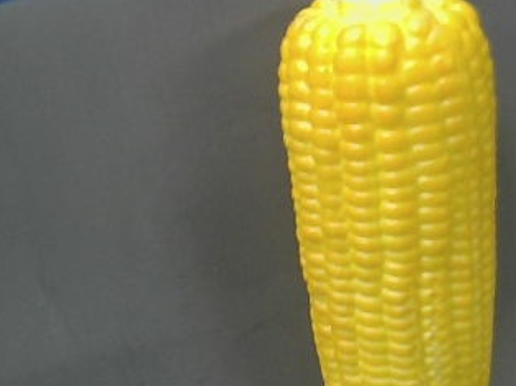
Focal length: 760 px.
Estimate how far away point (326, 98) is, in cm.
16.9
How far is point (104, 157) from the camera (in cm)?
20.6
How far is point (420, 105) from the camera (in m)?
0.165
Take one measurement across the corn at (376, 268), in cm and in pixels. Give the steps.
Real size ≈ 4.8 cm
Endpoints: (303, 275), (494, 259)
Size in pixels = √((494 − 303)² + (275 − 259)²) = 192 px
